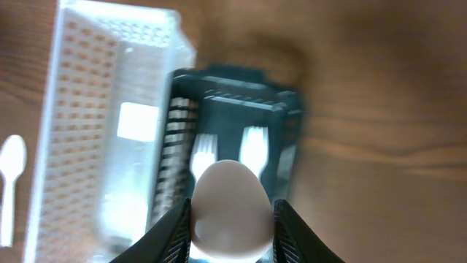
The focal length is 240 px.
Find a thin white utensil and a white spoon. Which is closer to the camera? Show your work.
Thin white utensil: at (255, 139), depth ≈ 28.4 cm
White spoon: at (13, 149), depth ≈ 34.2 cm
Depths: 28.4 < 34.2
Answer: thin white utensil
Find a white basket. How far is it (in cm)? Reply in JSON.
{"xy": [122, 44], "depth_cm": 30.8}
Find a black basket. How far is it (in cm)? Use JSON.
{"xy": [226, 99], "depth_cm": 28.7}
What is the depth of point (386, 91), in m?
0.263
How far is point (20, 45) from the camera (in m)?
0.333
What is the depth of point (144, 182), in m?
0.311
